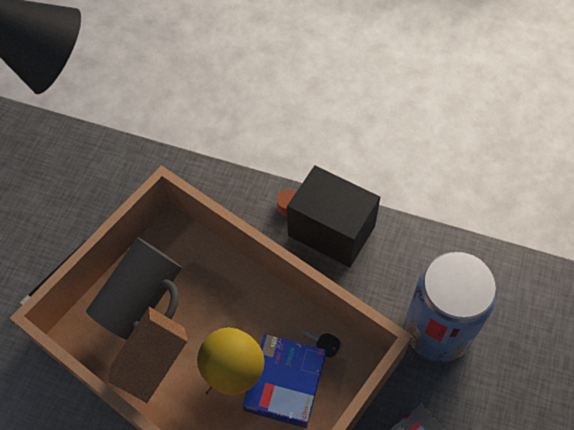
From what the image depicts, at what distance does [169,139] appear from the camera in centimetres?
186.5

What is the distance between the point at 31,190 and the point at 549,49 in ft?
4.985

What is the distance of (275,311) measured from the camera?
0.903 m

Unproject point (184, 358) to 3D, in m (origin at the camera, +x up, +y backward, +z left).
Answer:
(-0.175, -0.875, 0.125)

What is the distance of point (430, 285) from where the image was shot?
30.10 inches

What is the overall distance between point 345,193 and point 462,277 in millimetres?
193

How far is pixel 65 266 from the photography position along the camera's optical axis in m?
0.859

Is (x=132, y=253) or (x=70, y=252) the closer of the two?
(x=132, y=253)

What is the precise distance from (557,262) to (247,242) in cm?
40.0

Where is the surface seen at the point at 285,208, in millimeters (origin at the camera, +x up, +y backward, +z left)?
(9, -952, 2)

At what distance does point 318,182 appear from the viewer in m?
0.901

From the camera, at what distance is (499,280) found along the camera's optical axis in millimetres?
920

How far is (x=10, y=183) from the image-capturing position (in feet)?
3.298

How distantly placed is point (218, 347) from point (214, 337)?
0.052ft

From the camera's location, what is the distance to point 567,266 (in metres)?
0.928

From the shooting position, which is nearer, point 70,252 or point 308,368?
point 308,368
